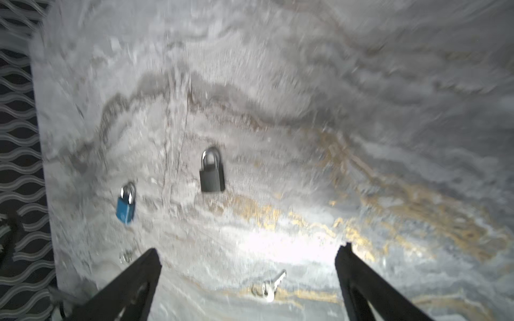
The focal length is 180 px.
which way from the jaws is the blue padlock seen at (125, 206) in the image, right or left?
Left.
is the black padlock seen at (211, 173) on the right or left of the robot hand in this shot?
Left.
